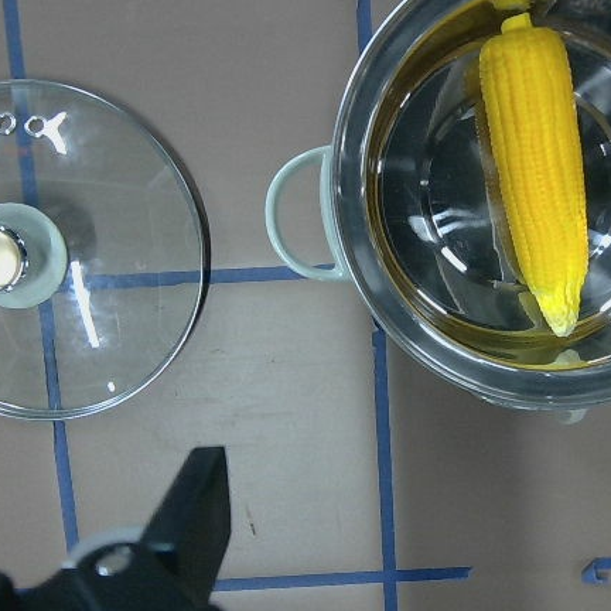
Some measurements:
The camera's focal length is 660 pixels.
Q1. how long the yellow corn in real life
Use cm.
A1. 18.7 cm

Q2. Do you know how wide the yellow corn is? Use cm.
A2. 4.7 cm

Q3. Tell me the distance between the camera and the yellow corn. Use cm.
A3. 37.2 cm

